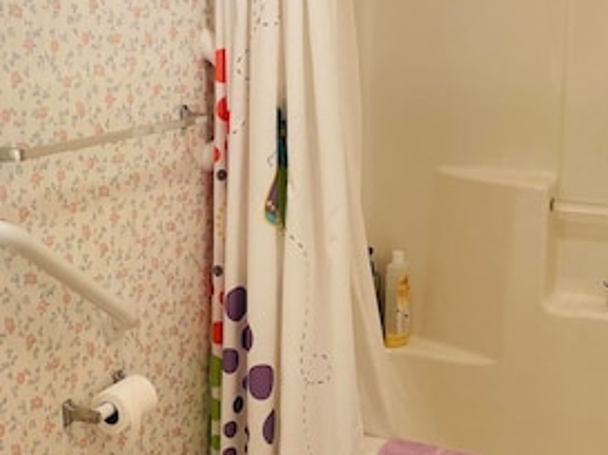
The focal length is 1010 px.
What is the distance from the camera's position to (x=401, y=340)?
2.79 m

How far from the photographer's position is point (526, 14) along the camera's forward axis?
264 cm

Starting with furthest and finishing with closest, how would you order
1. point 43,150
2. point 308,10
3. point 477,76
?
point 477,76
point 308,10
point 43,150

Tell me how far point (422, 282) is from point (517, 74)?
0.60m

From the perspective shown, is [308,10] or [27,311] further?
[308,10]

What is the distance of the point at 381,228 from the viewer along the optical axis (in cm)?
287

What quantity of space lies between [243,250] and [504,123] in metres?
0.95

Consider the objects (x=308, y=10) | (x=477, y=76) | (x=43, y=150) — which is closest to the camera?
(x=43, y=150)

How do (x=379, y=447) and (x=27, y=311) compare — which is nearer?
(x=27, y=311)

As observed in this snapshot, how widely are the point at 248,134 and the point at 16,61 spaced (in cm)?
57

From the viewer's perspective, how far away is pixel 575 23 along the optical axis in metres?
2.60

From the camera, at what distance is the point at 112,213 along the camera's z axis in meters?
1.84

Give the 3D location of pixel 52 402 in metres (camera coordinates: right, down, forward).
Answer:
(-0.44, 0.31, 1.73)

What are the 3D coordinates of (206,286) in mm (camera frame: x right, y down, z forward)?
(-213, 127, 2179)

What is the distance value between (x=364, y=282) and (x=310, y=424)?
0.32 metres

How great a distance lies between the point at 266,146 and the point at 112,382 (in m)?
0.55

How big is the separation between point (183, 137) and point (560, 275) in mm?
1158

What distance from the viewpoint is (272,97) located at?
1.98 meters

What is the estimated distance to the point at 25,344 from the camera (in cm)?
165

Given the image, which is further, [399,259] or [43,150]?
[399,259]

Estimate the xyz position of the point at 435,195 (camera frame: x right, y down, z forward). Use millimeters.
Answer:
(347, -87, 2789)

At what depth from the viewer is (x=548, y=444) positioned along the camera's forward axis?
266cm

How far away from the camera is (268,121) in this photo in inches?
78.1
